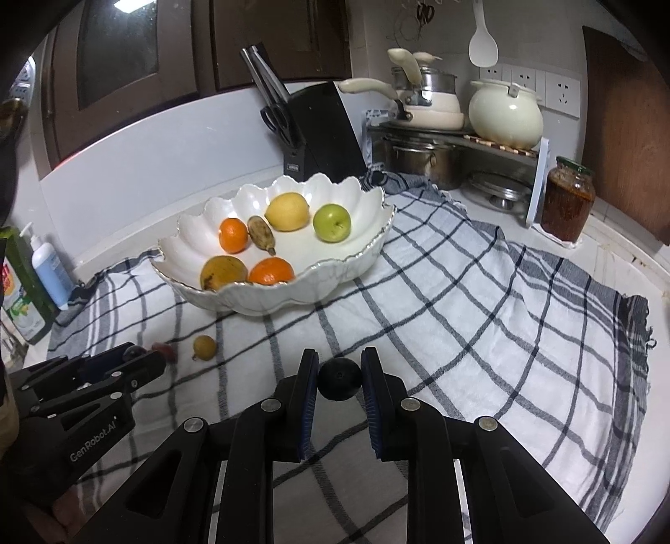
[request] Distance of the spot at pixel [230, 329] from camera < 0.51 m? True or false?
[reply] true
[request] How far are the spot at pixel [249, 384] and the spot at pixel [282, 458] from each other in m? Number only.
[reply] 0.145
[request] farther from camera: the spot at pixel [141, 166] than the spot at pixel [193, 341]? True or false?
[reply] true
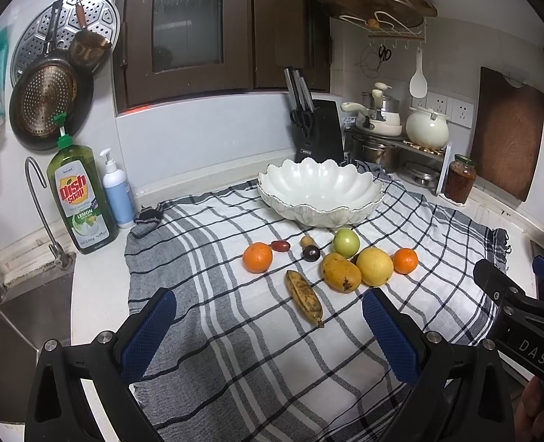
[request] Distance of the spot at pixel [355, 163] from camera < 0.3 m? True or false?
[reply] false
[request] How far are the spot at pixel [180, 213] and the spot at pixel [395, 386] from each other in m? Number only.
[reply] 0.527
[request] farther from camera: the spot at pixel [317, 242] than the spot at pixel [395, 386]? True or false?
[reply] true
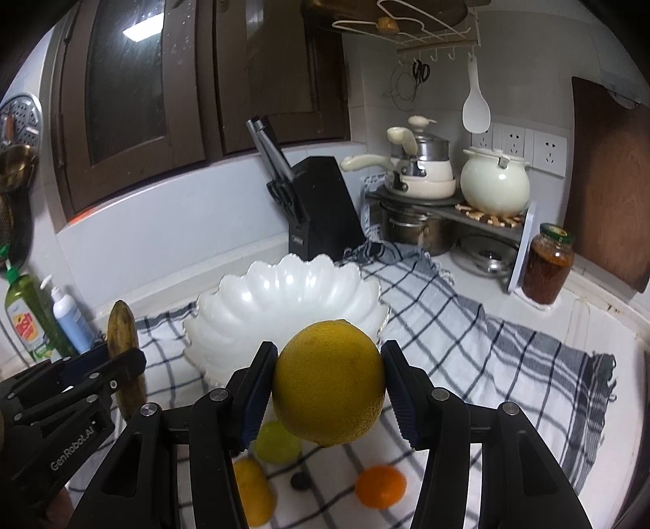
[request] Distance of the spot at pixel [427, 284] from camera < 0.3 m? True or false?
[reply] false
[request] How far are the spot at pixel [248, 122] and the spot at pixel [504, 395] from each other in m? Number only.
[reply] 0.587
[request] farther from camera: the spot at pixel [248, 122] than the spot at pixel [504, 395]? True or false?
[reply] true
